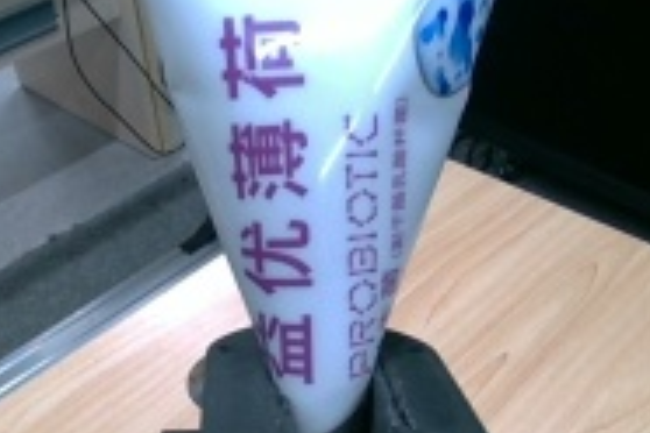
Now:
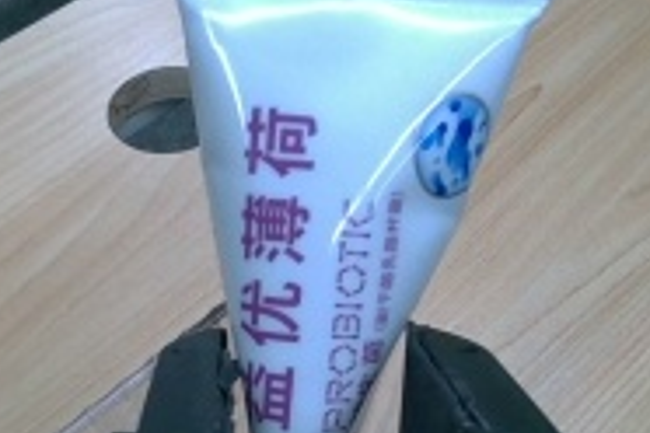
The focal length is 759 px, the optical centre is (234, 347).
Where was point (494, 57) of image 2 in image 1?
moved
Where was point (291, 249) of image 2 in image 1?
moved
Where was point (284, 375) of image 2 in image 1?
moved
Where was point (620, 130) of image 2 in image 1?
[568, 387]
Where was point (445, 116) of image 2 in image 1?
moved
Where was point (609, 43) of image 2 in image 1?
[556, 318]
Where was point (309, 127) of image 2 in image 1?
moved
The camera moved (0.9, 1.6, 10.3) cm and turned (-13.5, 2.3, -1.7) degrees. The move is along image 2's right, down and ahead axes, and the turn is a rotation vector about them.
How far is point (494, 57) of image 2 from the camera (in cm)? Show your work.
Match in image 1: it moved, so can't triangulate
Estimated depth ≈ 7.3 cm
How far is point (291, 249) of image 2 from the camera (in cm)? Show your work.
Match in image 1: it moved, so can't triangulate
Estimated depth ≈ 8.0 cm
